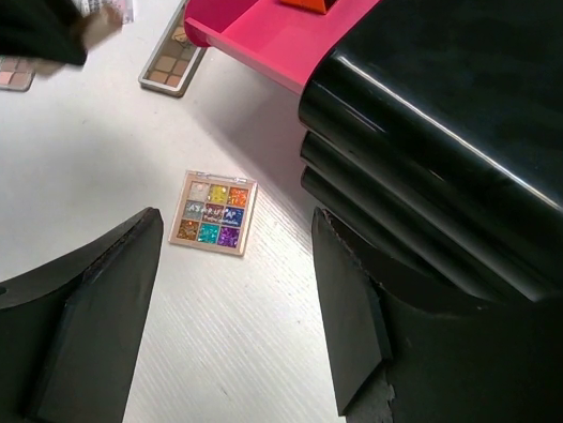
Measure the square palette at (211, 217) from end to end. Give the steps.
True size ≈ 7.1 cm
Opposite edges: (205, 250), (220, 176)
Size in pixels = √((220 − 205)² + (250 − 176)²) = 76 px
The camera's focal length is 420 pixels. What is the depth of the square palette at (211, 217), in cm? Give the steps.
Depth = focal length × true size / size in pixels = 420 × 7.1 / 76 = 39.2 cm
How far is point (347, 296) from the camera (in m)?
0.098
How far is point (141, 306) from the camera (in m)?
0.125
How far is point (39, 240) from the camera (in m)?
0.405
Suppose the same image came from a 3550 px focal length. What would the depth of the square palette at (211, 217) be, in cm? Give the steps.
Depth = focal length × true size / size in pixels = 3550 × 7.1 / 76 = 331.6 cm
